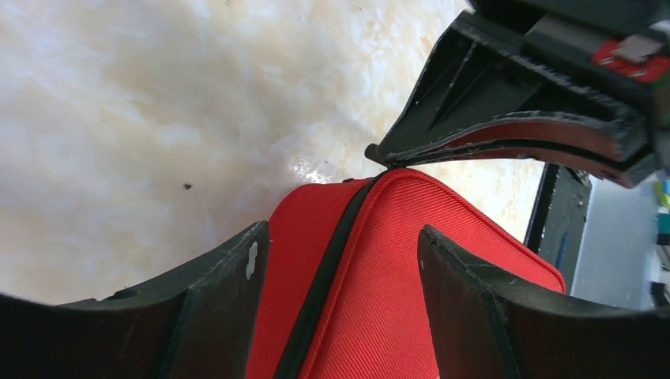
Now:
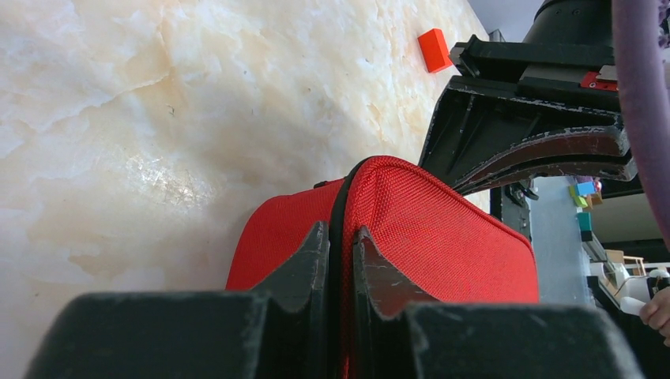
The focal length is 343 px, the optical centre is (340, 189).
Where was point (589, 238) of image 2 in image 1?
[666, 242]
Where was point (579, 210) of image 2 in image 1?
[662, 210]
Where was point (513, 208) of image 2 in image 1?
[571, 184]
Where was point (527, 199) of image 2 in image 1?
[589, 177]
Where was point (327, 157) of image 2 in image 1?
[367, 77]
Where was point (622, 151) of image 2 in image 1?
moved
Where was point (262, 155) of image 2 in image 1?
[303, 59]
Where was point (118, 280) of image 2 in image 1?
[164, 130]
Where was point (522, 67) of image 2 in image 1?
moved
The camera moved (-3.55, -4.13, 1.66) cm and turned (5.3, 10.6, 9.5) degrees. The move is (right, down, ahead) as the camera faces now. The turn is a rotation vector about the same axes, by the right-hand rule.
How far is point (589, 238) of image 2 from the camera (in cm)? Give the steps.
Match in image 1: (666, 242)
Lens distortion: small
Corrected for the turn = (666, 242) rotated by (-5.3, -10.6, -9.5) degrees = (571, 222)
Parallax in x = 571 - 589 = -18 px
Pixels from centre = 571 - 340 = 231 px
Depth = (focal length * move right - pixels from centre * move ahead) / parallax = (343 * (-3.55) - 231 * 1.66) / (-18) = (-1217.65 - 383.46) / (-18) = -1601.11 / (-18) = 89.0 cm
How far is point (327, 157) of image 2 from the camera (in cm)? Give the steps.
Match in image 1: (367, 77)
Lens distortion: small
Corrected for the turn = (367, 77) rotated by (-5.3, -10.6, -9.5) degrees = (288, 113)
Parallax in y = 113 - 157 = -44 px
Pixels from centre = 113 - 189 = -76 px
Depth = (focal length * move down - pixels from centre * move ahead) / parallax = (343 * (-4.13) - (-76) * 1.66) / (-44) = (-1416.59 - (-126.16)) / (-44) = -1290.43 / (-44) = 29.3 cm
